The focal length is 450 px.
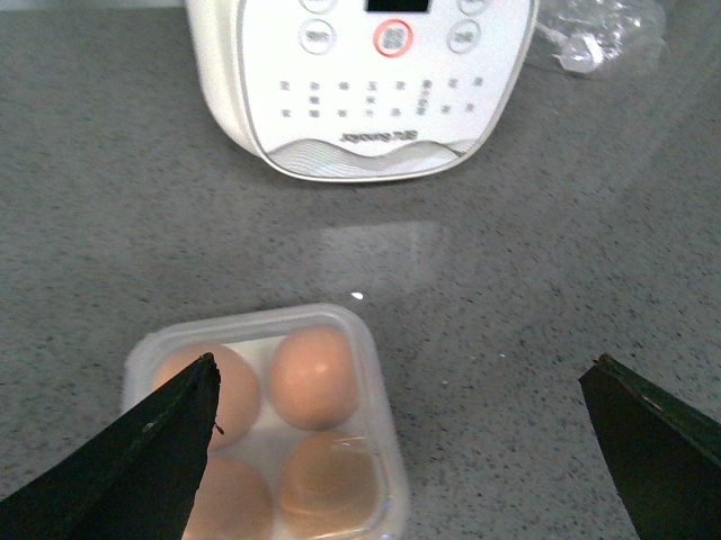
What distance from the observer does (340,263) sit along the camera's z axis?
0.917 ft

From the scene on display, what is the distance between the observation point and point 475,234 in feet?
1.003

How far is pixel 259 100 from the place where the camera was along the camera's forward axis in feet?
0.767

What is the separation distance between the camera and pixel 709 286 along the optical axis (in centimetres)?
29.7

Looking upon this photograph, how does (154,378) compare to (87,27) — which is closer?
(154,378)

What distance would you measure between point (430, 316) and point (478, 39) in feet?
0.492

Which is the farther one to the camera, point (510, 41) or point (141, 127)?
point (141, 127)

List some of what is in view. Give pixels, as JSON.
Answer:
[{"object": "small clear plastic egg box", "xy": [265, 421]}]

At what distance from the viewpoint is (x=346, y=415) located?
18.1 centimetres

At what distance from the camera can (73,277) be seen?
0.257 m

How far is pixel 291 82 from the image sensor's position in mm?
228

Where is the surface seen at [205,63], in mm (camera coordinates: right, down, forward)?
(-87, -120, 252)

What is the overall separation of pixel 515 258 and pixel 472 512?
160 millimetres

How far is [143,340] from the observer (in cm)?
23.8

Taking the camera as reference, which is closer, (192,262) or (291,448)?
(291,448)

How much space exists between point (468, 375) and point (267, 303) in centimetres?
11.9

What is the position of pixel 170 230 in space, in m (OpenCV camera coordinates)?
(-0.119, -0.030, 0.282)

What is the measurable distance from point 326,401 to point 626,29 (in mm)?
445
